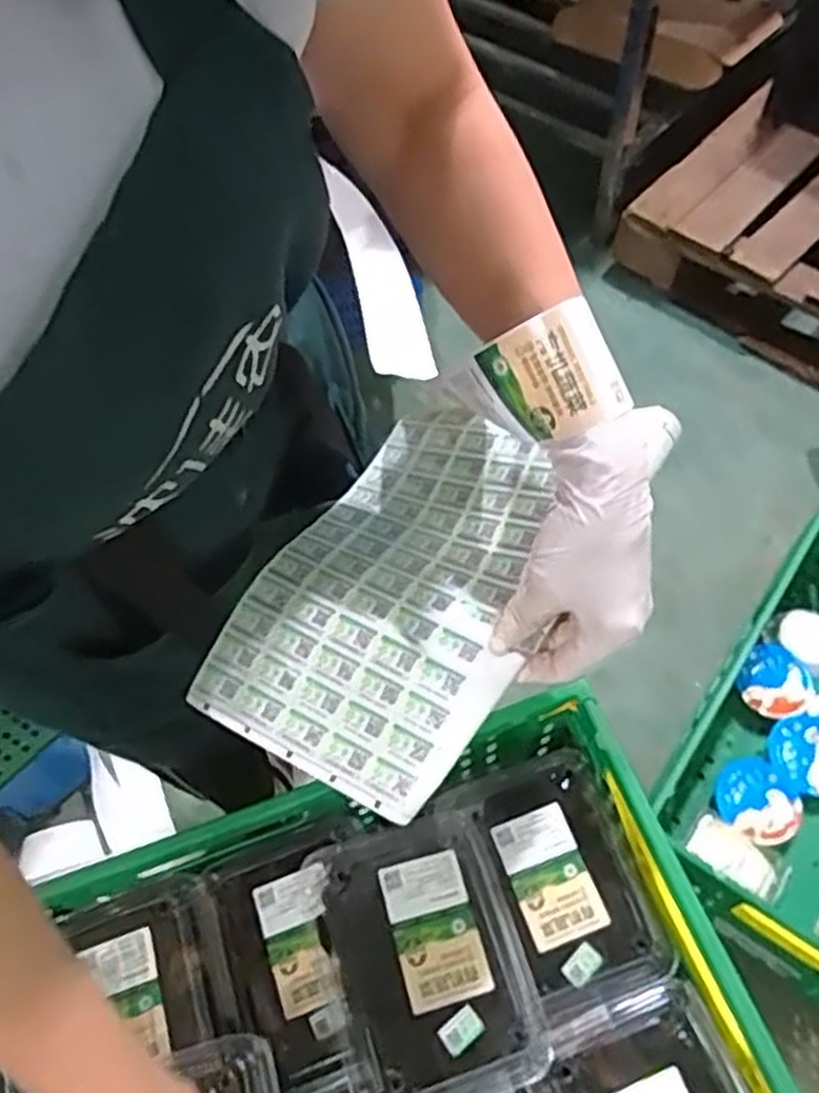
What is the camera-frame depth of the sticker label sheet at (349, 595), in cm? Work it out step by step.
Opposite edges: (515, 436), (296, 769)
True size parallel to the image plane ≈ 23.7 cm
Size in pixels = √((515 - 296)² + (769 - 436)²) = 399 px
Focal length ≈ 830 px
Depth = focal length · true size / size in pixels = 830 · 23.7 / 399 = 49.3 cm
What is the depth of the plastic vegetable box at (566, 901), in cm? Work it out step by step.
Opposite edges: (517, 765), (622, 1026)
True size parallel to the image plane ≈ 21.5 cm
Size in pixels = √((622 - 517)² + (1026 - 765)²) = 281 px
Depth = focal length · true size / size in pixels = 830 · 21.5 / 281 = 63.5 cm
